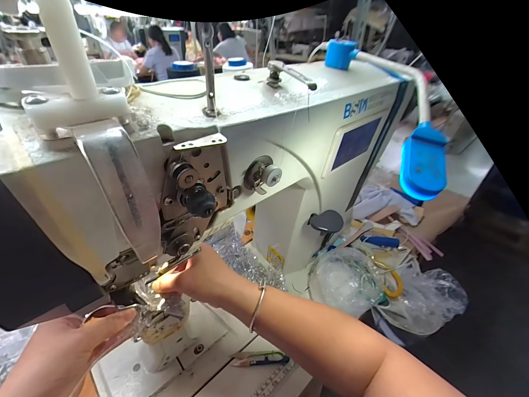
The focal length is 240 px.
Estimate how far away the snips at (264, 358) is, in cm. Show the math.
Edge pixels: (232, 360), (289, 357)
Physical span ≈ 10.1 cm
Span in the image = √((289 - 232)² + (360 - 357)²) = 57 px
Depth = focal length · physical span / span in the image = 240 · 10.1 / 57 = 42.5 cm
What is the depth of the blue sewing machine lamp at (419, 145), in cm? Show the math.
Edge pixels: (334, 39), (433, 198)
Physical span ≈ 19.8 cm
Span in the image = √((433 - 334)² + (198 - 39)²) = 187 px
Depth = focal length · physical span / span in the image = 240 · 19.8 / 187 = 25.4 cm
